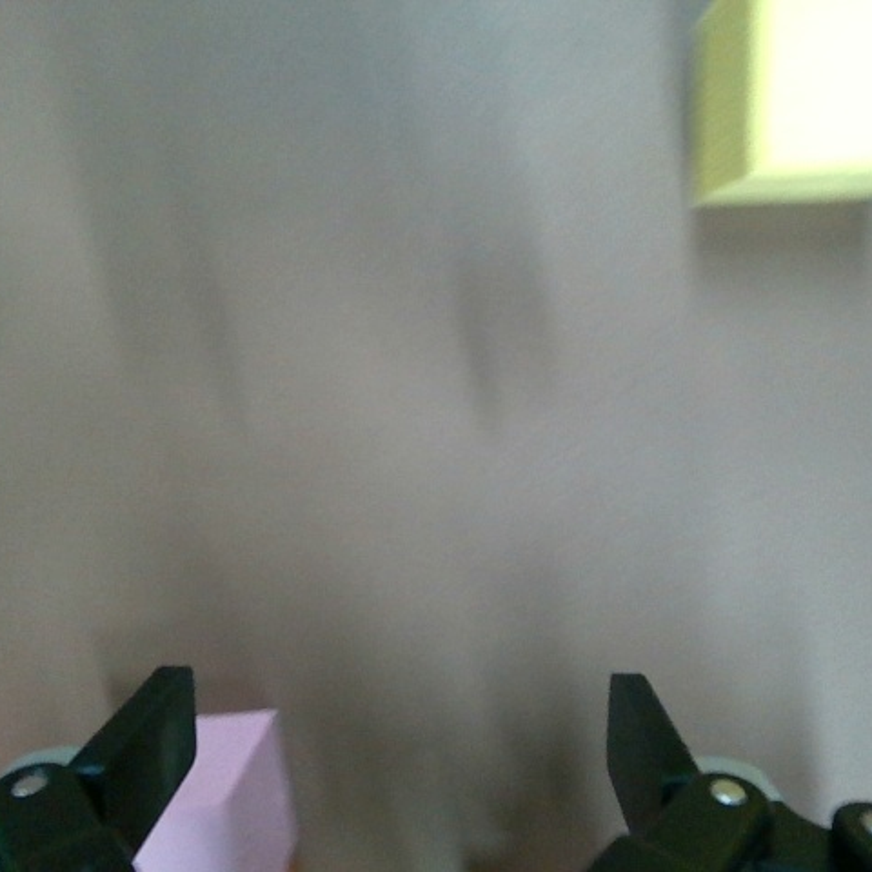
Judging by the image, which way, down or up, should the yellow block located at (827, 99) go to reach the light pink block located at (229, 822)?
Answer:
Down.
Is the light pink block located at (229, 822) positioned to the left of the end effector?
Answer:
Yes.
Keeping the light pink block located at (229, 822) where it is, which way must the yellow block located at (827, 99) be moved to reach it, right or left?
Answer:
Left.
